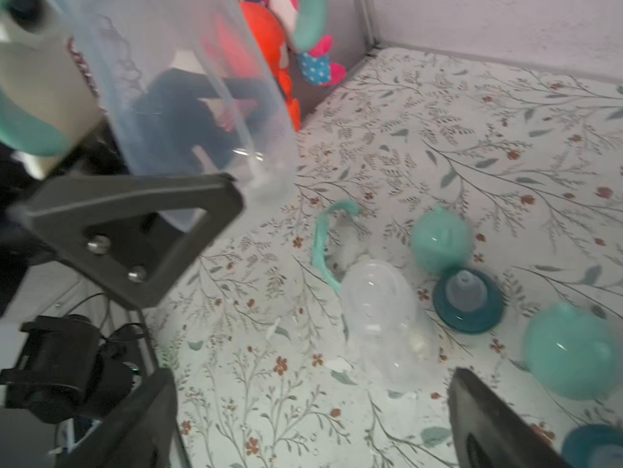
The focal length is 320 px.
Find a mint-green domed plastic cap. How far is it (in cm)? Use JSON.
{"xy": [440, 237], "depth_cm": 35.8}
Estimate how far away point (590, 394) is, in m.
0.261
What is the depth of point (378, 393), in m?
0.331
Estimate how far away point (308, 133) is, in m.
0.657
